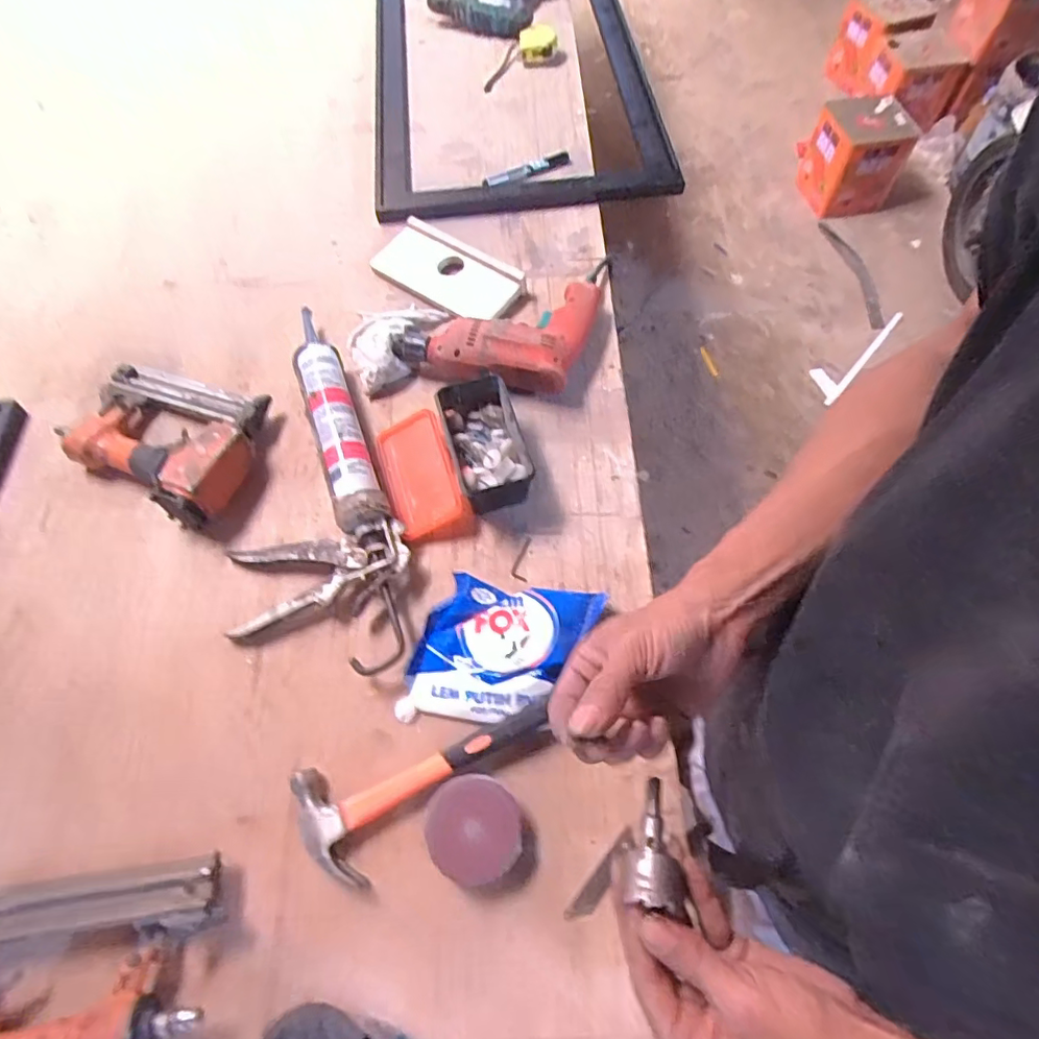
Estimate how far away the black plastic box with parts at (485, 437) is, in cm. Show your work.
Edges: (465, 380), (507, 506)
Real span ≈ 14.8 cm
Span in pixels = √((507 − 465)² + (506 − 380)²) = 133 px
Focal length ≈ 590 px
Distance from the camera = focal length × real span ÷ span in pixels = 590 × 14.8 ÷ 133 = 65.7 cm
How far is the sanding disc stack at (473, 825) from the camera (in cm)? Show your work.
Edges: (473, 774), (473, 890)
Real span ≈ 9.9 cm
Span in pixels = 890 − 774 = 116 px
Distance from the camera = focal length × real span ÷ span in pixels = 590 × 9.9 ÷ 116 = 50.4 cm
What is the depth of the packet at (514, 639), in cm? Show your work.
Edges: (395, 715), (607, 598)
Real span ≈ 23.6 cm
Span in pixels = √((607 − 395)² + (715 − 598)²) = 242 px
Distance from the camera = focal length × real span ÷ span in pixels = 590 × 23.6 ÷ 242 = 57.5 cm
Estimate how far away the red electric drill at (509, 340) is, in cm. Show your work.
Edges: (392, 346), (609, 267)
Real span ≈ 29.0 cm
Span in pixels = √((609 − 392)² + (346 − 267)²) = 231 px
Distance from the camera = focal length × real span ÷ span in pixels = 590 × 29.0 ÷ 231 = 74.1 cm
